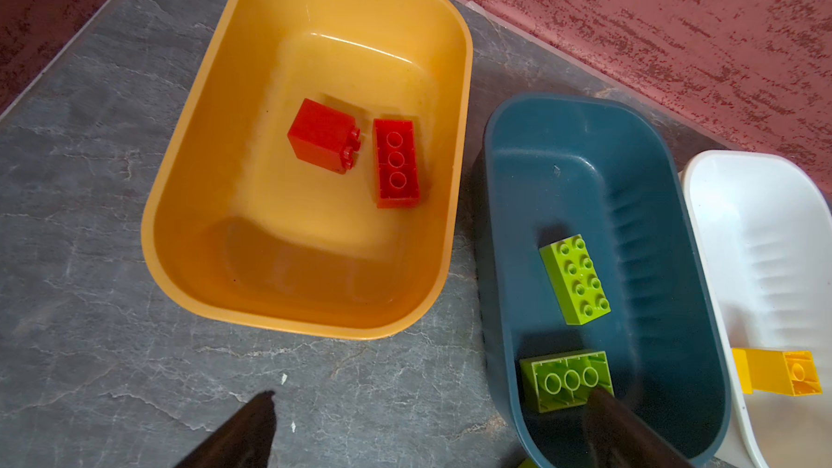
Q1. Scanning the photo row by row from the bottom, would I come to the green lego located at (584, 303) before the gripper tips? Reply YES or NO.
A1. NO

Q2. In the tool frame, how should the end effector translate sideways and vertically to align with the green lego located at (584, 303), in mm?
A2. Right 126 millimeters; down 76 millimeters

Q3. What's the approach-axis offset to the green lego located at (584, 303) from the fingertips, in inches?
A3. Approx. 5.4 inches

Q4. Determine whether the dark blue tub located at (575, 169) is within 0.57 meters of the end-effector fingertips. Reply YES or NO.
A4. YES

